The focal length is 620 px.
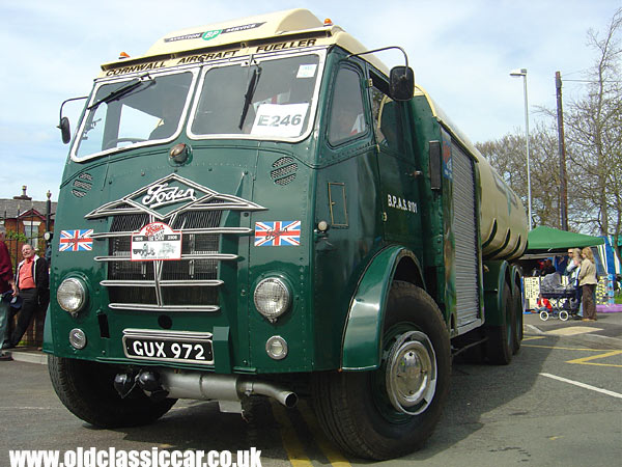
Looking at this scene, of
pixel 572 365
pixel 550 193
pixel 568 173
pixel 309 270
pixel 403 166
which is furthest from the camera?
pixel 550 193

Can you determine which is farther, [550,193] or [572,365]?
[550,193]

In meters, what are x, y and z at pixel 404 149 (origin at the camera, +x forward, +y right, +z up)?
(5.73, 0.86, 0.77)

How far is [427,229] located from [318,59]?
6.78 feet

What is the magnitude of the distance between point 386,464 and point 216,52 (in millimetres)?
3445

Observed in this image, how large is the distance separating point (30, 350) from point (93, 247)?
726cm

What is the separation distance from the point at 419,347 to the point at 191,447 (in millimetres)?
1931

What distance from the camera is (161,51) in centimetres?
536

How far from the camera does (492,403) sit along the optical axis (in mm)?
6527

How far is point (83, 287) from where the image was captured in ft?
15.3

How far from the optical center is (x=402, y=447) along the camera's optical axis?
4.54m

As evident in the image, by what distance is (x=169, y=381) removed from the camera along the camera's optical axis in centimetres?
450

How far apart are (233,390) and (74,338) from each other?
138cm

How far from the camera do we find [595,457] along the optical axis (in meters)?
4.46

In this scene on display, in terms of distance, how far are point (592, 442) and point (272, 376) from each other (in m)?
2.57

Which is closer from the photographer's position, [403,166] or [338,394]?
[338,394]

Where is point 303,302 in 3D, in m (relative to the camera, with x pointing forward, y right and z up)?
(4.07, -0.05, -0.45)

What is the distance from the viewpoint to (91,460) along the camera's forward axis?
450cm

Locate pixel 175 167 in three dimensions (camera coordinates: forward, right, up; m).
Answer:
(4.60, -1.00, 0.49)

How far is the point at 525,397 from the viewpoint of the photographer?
673cm

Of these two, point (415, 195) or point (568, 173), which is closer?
point (415, 195)

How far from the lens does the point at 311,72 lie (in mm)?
4672

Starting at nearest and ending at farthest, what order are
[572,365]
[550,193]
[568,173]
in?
1. [572,365]
2. [568,173]
3. [550,193]
